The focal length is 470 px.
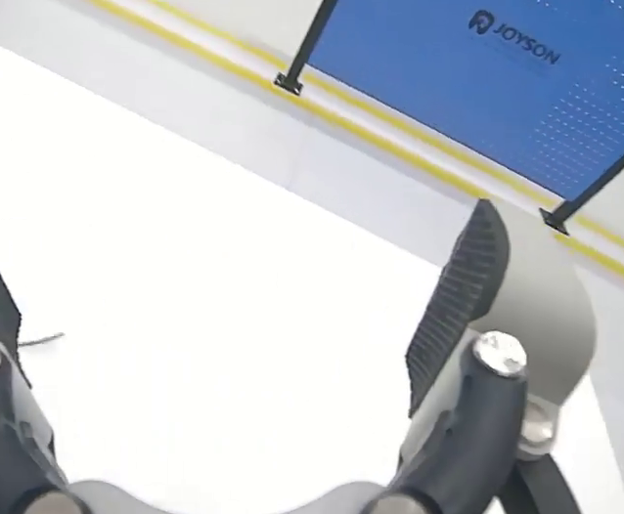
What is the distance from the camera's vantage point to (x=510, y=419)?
0.248 feet

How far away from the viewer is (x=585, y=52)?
1.908 m

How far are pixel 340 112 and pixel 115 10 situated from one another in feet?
3.762

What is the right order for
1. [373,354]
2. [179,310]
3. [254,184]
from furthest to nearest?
1. [254,184]
2. [373,354]
3. [179,310]

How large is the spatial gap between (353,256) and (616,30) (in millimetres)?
1929

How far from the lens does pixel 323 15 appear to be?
1937mm

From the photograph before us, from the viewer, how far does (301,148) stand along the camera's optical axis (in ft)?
6.003

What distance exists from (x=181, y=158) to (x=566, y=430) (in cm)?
48.5

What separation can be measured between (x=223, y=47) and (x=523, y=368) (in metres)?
2.209

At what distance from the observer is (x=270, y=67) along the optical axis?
2107 mm

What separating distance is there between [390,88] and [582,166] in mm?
946

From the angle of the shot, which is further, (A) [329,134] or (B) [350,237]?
(A) [329,134]

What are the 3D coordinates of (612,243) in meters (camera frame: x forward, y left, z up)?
(2.515, -1.471, 0.037)

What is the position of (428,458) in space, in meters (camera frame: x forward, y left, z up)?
(0.071, -0.015, -0.029)

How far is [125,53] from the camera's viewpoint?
171.7 cm

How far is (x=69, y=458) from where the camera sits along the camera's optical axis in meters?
0.286

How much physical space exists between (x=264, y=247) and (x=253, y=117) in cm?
144.2

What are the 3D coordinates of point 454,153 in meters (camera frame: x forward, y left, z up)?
(2.364, -0.673, 0.456)

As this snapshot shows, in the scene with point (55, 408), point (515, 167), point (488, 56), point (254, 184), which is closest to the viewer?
point (55, 408)

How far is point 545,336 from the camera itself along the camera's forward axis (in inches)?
3.40

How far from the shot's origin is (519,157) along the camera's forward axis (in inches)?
89.76

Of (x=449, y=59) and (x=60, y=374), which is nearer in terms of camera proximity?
(x=60, y=374)

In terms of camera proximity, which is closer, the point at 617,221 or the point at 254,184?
the point at 254,184
